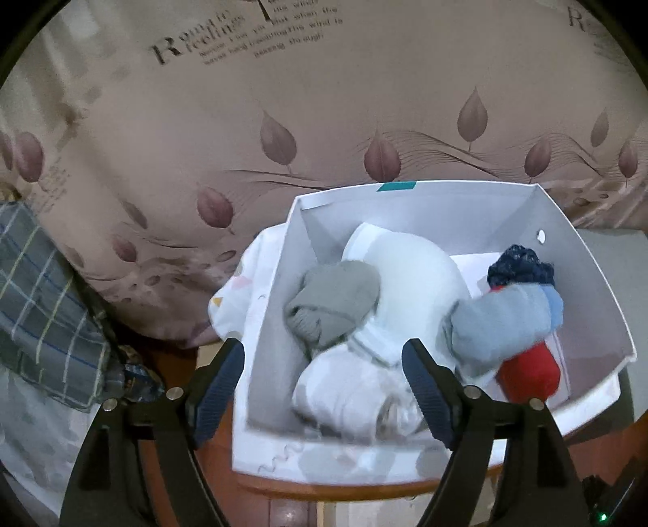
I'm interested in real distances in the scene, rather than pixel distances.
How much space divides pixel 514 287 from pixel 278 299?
185 millimetres

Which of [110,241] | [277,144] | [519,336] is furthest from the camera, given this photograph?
[110,241]

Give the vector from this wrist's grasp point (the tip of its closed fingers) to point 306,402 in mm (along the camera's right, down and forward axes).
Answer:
(-11, 54, 28)

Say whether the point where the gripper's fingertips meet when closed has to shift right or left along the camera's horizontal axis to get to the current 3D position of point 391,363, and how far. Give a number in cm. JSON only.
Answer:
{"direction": "right", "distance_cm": 5.0}

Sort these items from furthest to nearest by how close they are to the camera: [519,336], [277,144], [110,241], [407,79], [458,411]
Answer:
[110,241], [277,144], [407,79], [519,336], [458,411]

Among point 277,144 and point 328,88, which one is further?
point 277,144

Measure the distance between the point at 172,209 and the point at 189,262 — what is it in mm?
135

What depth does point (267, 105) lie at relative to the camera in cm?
27.5

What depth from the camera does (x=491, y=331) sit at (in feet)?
0.463

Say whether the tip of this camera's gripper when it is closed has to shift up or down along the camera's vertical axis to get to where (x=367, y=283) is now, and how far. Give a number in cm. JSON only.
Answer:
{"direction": "up", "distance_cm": 2.8}

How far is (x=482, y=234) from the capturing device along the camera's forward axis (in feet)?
0.872

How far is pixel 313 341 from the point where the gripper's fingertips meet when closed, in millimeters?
67

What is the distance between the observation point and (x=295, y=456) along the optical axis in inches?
7.36

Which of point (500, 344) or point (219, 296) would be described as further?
point (219, 296)

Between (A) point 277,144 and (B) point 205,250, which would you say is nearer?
(A) point 277,144

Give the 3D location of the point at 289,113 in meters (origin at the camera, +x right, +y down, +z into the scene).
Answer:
(-0.046, -0.221, 0.288)

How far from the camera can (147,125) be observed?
25.3 cm

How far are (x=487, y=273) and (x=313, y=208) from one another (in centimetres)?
23.2

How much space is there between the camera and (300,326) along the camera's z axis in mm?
189

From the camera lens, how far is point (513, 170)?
1.043ft

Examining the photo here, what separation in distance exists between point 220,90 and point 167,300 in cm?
52.5

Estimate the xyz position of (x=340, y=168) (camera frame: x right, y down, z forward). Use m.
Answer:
(0.028, -0.168, 0.369)

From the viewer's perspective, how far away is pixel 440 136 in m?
0.302

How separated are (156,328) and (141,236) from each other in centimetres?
36.6

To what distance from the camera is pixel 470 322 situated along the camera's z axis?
15.1 centimetres

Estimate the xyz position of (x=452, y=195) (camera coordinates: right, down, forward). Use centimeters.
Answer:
(14.0, -8.6, 23.3)

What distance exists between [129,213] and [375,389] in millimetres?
484
